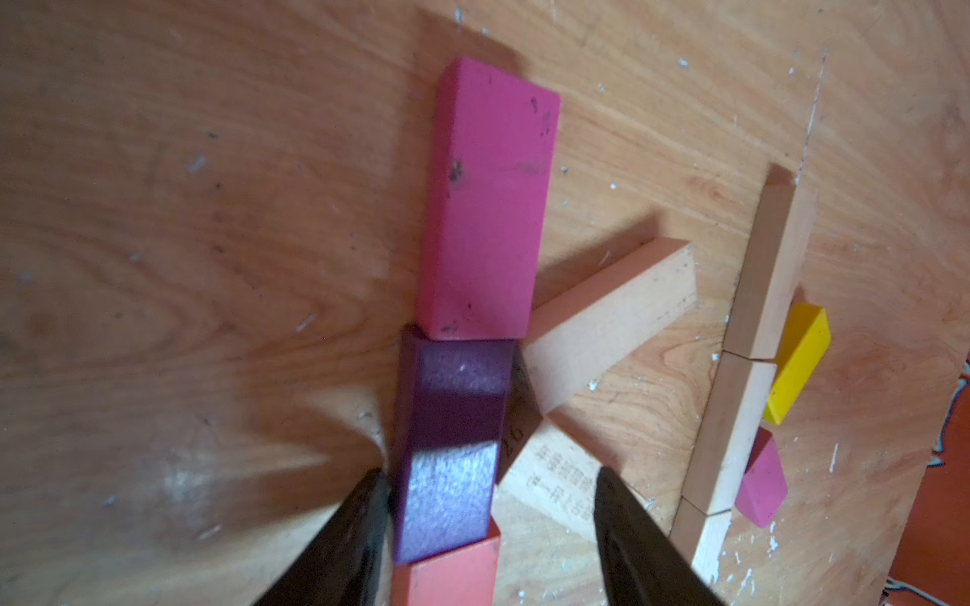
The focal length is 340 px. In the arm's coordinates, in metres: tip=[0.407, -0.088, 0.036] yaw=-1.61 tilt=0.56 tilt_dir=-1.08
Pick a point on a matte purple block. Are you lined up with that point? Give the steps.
Matte purple block: at (450, 420)
Going straight down, the gripper lands at: (484, 475)
Offset right in the picture ≈ -0.010 m
Offset up in the picture ≈ 0.020 m
Picture right, in the arm's axes = (cos(yaw), sin(yaw)) = (cos(-1.61), sin(-1.61)) = (-0.039, -0.999)
Picture up, in the arm's axes = (-sin(yaw), cos(yaw)) = (0.999, -0.039)
Move = offset right * picture right + offset up * picture up = -0.010 * (-0.039, -0.999) + 0.020 * (0.999, -0.039) = (0.020, 0.009) m
Target = tip + move = (0.407, -0.088) + (0.020, 0.009) = (0.427, -0.079) m
Distance to move = sqrt(0.020^2 + 0.009^2) = 0.022 m
Lined up (within 0.02 m)? 0.022 >= 0.02, so no
